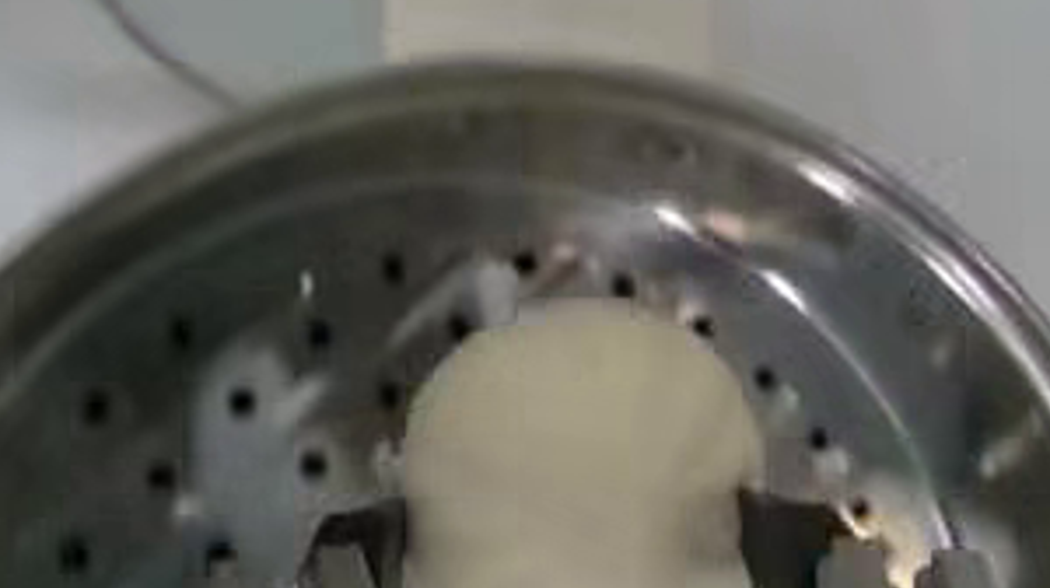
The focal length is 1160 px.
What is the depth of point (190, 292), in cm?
27.6
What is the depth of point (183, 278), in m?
0.274
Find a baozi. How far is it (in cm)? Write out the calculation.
Location: (572, 463)
Endpoints: (400, 467), (764, 467)
Span in the image = 764 - 400 = 364 px
Physical span: about 7.6 cm
Distance from the camera = focal length * physical span / span in the image = 1160 * 7.6 / 364 = 24.2 cm
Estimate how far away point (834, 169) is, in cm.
25.8
